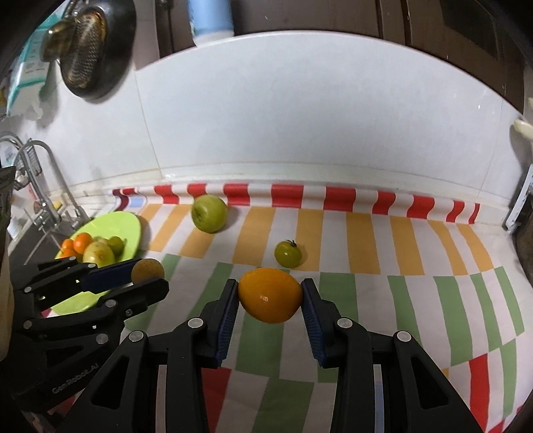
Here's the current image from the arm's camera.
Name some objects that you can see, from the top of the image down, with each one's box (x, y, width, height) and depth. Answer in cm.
1. green apple: [191, 195, 37, 38]; 24.6 cm
2. green plate: [51, 212, 90, 103]; 27.9 cm
3. yellow-green fruit: [107, 236, 17, 20]; 23.3 cm
4. green tomato: [274, 240, 28, 28]; 20.8 cm

